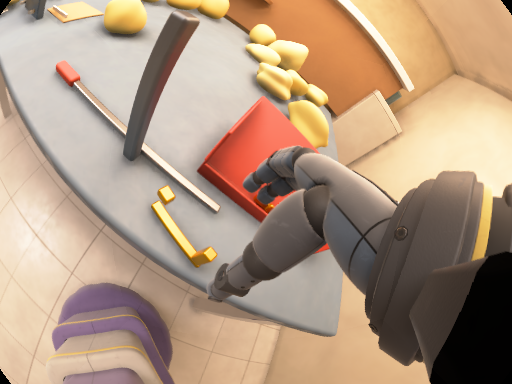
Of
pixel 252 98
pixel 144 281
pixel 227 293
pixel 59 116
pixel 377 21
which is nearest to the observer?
pixel 227 293

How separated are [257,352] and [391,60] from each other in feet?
8.269

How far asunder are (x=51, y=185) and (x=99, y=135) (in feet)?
3.261

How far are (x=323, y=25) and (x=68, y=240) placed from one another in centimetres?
234.6

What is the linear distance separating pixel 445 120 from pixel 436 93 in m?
0.583

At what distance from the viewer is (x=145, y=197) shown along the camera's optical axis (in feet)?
0.778

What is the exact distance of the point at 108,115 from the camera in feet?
0.730

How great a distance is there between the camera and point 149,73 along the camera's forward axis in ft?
0.443

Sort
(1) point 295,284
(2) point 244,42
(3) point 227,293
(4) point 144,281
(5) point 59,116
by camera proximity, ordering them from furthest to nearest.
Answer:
(2) point 244,42
(4) point 144,281
(1) point 295,284
(5) point 59,116
(3) point 227,293

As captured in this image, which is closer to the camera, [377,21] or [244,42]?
[244,42]

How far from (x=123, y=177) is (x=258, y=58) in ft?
3.073

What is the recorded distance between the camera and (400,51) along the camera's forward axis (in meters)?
1.185

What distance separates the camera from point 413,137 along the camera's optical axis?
127.7cm

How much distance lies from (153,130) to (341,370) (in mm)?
1328

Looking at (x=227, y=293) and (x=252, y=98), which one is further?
(x=252, y=98)

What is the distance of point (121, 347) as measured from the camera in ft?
0.730

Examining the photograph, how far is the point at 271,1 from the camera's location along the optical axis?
100.2 centimetres

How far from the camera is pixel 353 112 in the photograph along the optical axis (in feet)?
4.939

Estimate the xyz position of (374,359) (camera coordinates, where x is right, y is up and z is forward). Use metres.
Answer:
(0.613, -0.867, 0.549)

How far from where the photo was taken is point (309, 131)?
60.8 centimetres

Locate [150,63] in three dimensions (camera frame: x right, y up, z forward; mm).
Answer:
(-99, 121, 127)

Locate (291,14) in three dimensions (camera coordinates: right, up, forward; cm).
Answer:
(30.9, 154.7, 109.4)
